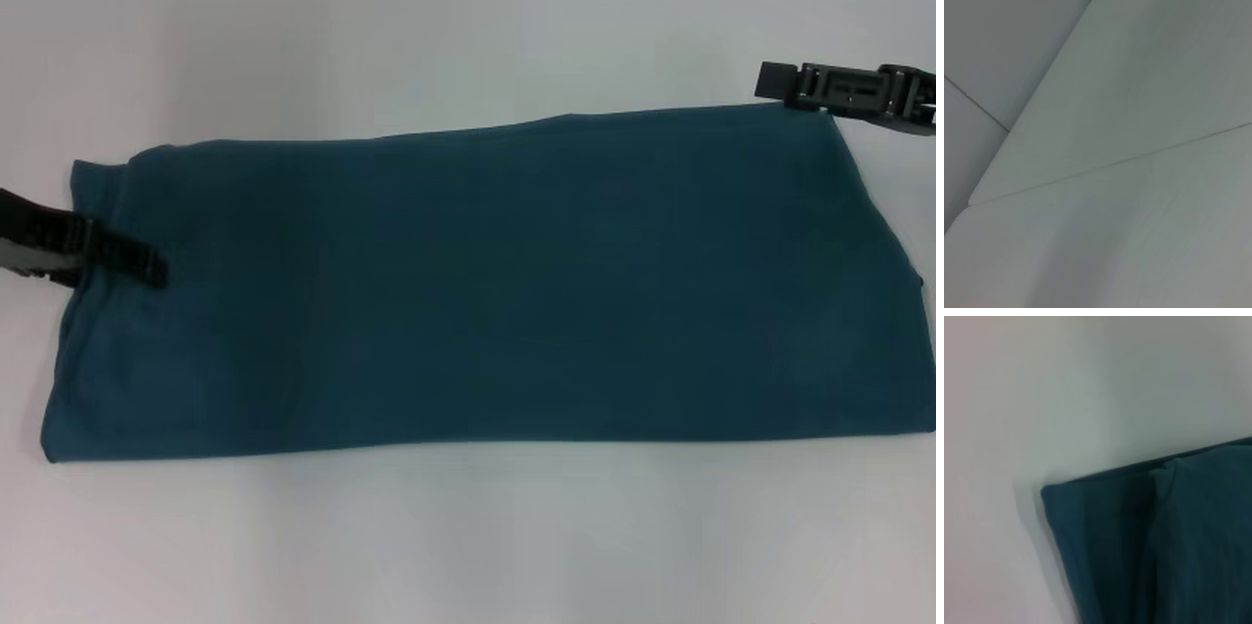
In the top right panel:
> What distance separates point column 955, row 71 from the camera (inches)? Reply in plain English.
Somewhere near 40.4 inches.
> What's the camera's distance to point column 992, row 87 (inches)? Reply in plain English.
The depth is 42.1 inches.
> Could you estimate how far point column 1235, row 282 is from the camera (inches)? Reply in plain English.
14.9 inches, roughly.
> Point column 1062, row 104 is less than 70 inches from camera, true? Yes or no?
Yes.
